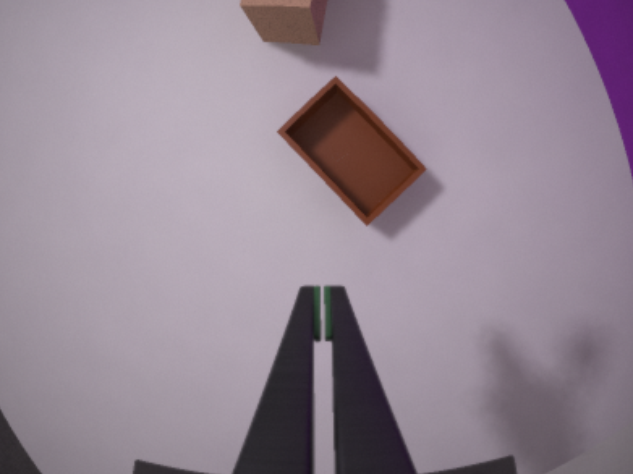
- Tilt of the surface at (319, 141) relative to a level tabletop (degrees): 0
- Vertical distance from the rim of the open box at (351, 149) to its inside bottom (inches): 1.0
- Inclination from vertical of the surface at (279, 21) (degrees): 0
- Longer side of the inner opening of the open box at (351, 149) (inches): 3.6
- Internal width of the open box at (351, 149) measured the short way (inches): 2.1
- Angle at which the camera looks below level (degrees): 80
